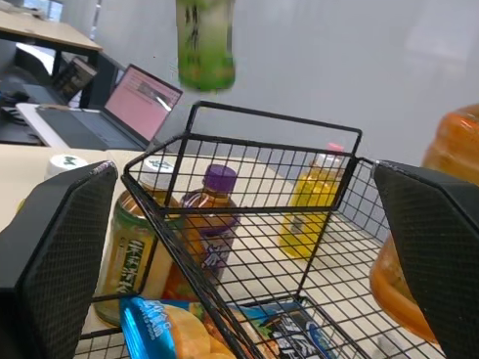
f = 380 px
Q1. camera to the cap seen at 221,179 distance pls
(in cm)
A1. 36.4

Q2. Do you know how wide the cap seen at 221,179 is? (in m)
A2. 0.031

